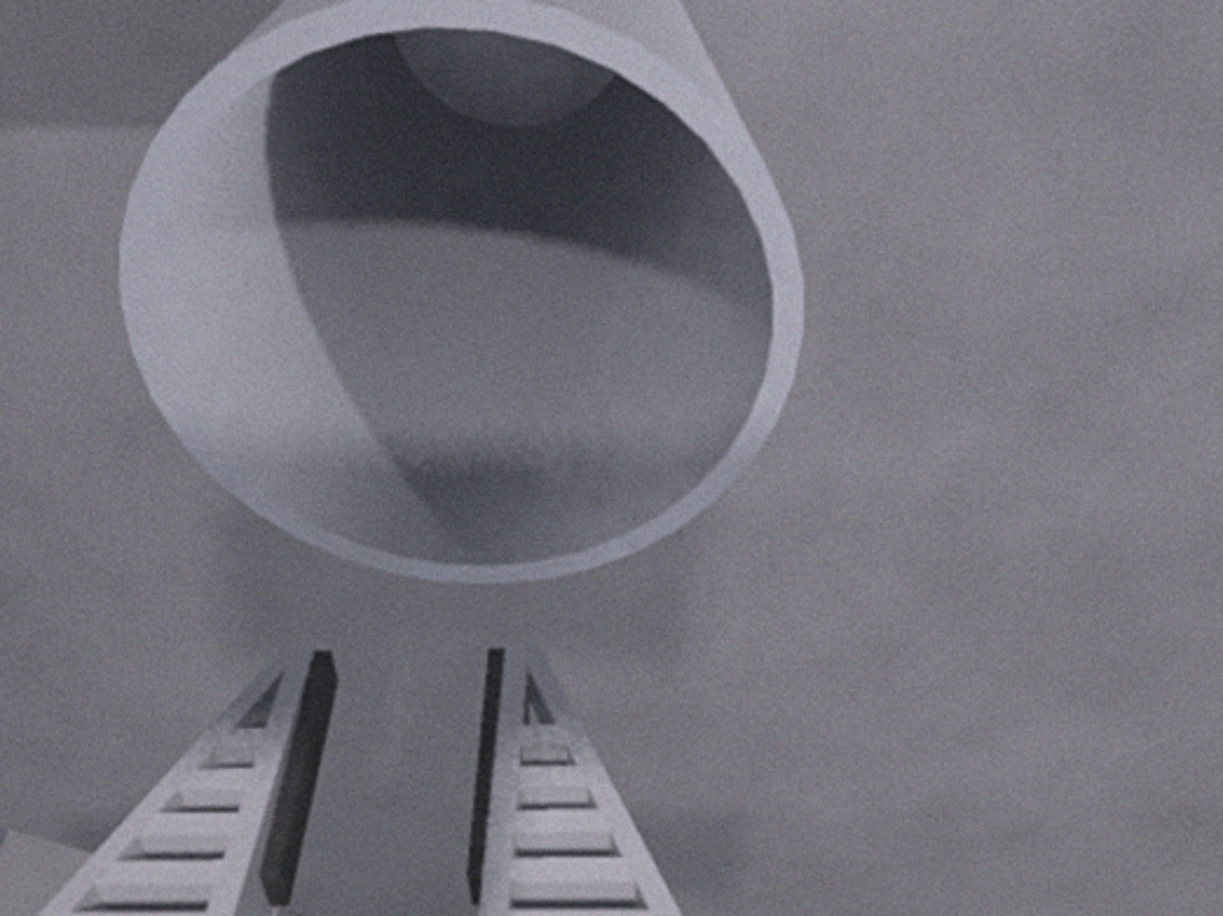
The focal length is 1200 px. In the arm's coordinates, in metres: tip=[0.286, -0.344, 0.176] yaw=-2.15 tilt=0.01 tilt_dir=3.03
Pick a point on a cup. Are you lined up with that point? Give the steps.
Cup: pixel (465, 265)
Where the gripper would land: (479, 213)
Offset right in the picture ≈ 0.003 m
Offset up in the picture ≈ 0.015 m, after correcting for the viewing angle (in raw pixels, the point is below the landing spot)
Picture right, in the arm's axes = (cos(yaw), sin(yaw)) = (cos(-2.15), sin(-2.15)) = (-0.547, -0.837)
Picture up, in the arm's axes = (-sin(yaw), cos(yaw)) = (0.837, -0.547)
Move = offset right × picture right + offset up × picture up = 0.003 × (-0.547, -0.837) + 0.015 × (0.837, -0.547) = (0.011, -0.011) m
Target = tip + move = (0.286, -0.344) + (0.011, -0.011) = (0.297, -0.355) m
Distance to move = √(0.011² + (-0.011)²) = 0.016 m
Lined up (within 0.02 m)? 0.016 < 0.02, so yes
